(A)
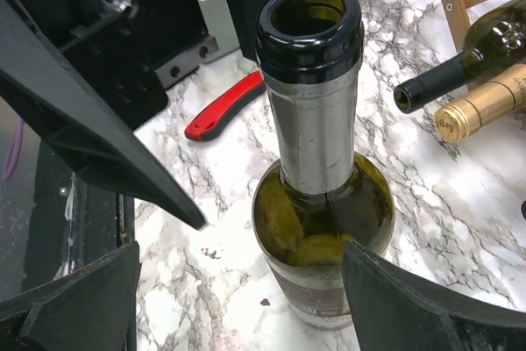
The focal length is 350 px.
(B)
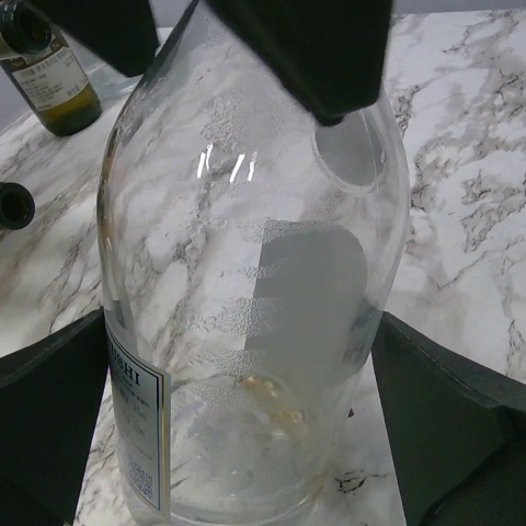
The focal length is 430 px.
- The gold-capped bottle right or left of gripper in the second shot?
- left
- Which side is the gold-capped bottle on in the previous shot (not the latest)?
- right
